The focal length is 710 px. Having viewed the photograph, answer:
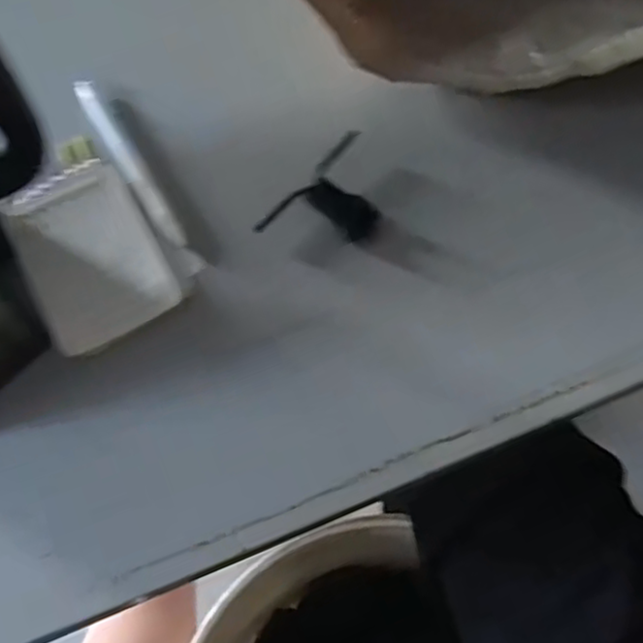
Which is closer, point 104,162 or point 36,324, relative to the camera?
point 36,324

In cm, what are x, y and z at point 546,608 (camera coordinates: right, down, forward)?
(12.8, 16.3, 40.4)

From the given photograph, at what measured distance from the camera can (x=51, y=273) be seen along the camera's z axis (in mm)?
385

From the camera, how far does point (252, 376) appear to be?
0.368m

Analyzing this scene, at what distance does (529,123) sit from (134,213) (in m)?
0.246

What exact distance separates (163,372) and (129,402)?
0.075ft

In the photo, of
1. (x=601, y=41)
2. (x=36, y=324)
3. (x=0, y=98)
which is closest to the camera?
(x=0, y=98)

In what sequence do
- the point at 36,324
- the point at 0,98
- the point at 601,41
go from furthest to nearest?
the point at 601,41 → the point at 36,324 → the point at 0,98

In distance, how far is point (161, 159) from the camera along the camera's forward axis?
0.420m

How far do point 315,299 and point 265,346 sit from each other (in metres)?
0.038

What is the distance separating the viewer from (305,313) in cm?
38.0

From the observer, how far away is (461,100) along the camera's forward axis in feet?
1.413

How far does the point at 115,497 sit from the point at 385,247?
19.2 cm

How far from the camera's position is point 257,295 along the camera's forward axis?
382 millimetres

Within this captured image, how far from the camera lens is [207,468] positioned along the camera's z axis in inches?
13.90

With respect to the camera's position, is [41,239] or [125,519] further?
[41,239]

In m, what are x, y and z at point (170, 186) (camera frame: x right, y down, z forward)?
(-0.088, -0.078, 0.409)

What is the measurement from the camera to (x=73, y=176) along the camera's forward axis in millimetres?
412

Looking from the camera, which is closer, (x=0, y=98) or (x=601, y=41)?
(x=0, y=98)

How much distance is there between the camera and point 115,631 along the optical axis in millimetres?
552

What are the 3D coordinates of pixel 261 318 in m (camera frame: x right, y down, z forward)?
(-0.032, -0.002, 0.378)

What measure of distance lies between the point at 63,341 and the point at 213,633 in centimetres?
25.9

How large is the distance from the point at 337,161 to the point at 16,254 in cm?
18.6
